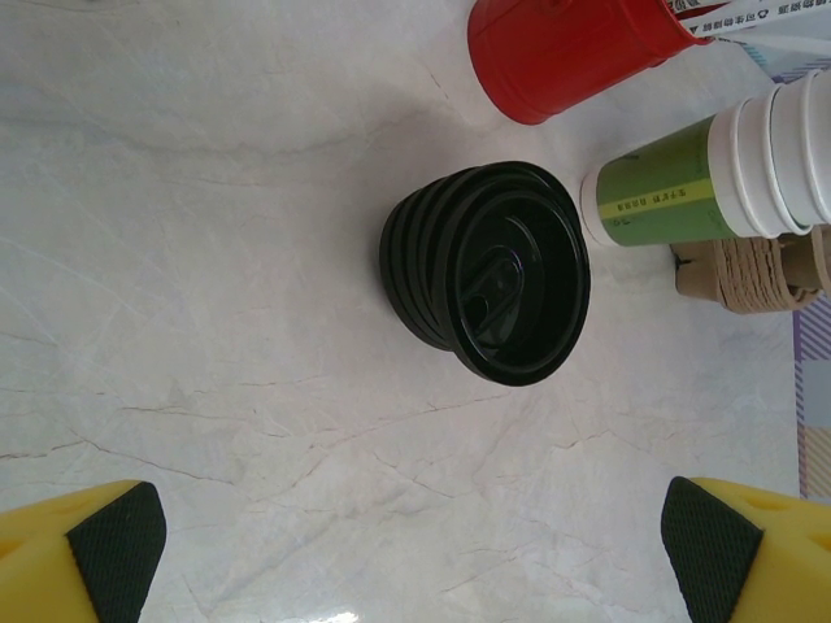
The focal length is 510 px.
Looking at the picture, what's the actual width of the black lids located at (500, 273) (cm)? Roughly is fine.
approximately 10 cm

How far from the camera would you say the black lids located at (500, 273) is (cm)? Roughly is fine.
approximately 24 cm

